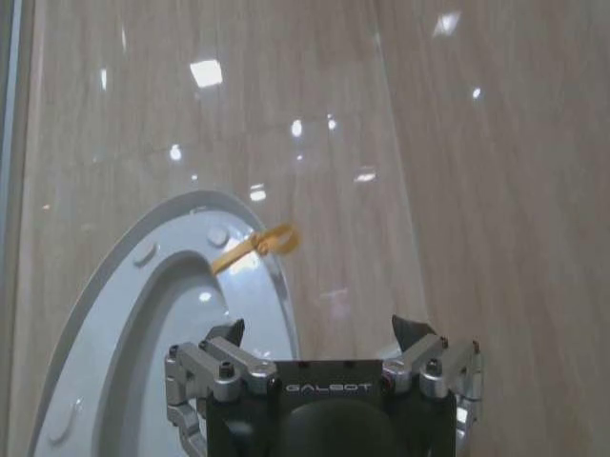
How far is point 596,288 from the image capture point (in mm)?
257

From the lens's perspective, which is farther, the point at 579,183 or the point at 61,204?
the point at 61,204

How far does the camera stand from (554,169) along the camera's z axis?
0.293 meters

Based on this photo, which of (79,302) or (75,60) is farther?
(75,60)

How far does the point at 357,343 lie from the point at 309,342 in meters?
0.111

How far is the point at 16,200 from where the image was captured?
32.51 inches

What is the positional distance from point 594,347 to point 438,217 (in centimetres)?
32.9

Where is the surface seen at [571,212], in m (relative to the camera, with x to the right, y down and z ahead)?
(0.239, -0.014, 0.277)

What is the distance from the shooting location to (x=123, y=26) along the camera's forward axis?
0.929 meters

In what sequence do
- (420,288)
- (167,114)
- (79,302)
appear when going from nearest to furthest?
(79,302)
(420,288)
(167,114)

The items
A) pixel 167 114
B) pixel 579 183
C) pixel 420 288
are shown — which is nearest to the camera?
pixel 579 183

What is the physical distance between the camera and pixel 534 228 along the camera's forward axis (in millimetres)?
326

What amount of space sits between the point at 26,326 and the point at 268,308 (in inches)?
28.35

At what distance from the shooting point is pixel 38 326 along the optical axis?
75.6cm

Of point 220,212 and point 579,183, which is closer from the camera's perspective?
point 579,183

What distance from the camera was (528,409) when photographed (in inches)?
13.97

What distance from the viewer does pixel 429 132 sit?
0.592 m

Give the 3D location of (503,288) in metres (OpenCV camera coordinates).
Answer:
(0.247, 0.052, 0.387)

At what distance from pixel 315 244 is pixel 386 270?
17.5 cm

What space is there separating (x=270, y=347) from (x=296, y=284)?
337 mm

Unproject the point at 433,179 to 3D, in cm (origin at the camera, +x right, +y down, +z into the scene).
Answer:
(24.0, -7.7, 59.0)

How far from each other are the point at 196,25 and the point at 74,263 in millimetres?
599

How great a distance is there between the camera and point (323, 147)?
0.813 meters
